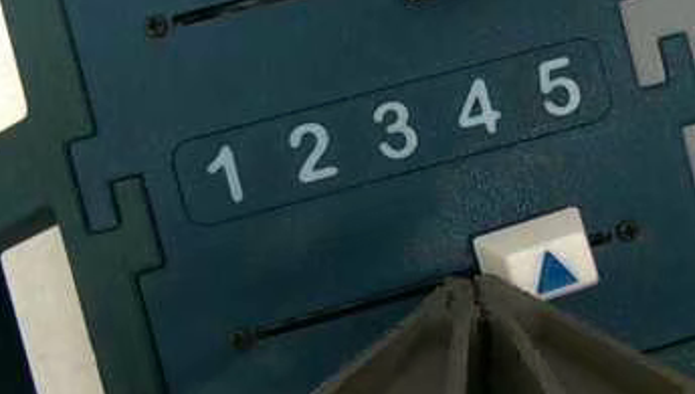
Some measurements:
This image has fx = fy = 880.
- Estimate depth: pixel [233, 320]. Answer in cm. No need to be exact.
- 15 centimeters
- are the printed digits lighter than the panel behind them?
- yes, they're lighter
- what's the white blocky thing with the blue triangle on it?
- a slider knob
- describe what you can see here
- a dark blue-teal panel is tilted in view, with the numbers 1 to 5 printed in a rounded outline. below them is a slot with a white slider knob marked with a blue triangle, sitting toward the right end. dark gripper fingers reach in from the bottom, and parts of white and grey pieces show at the sides.
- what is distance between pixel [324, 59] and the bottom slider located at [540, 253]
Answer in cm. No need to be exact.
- 5 centimeters
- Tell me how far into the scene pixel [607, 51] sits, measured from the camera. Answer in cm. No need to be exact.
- 15 centimeters
